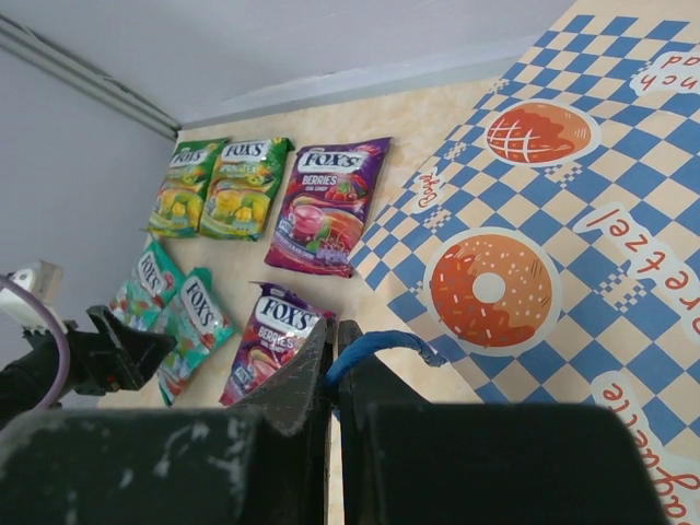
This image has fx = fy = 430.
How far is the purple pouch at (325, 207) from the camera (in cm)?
50.1
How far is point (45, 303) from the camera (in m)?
0.414
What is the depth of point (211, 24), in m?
0.522
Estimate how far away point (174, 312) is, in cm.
57.6
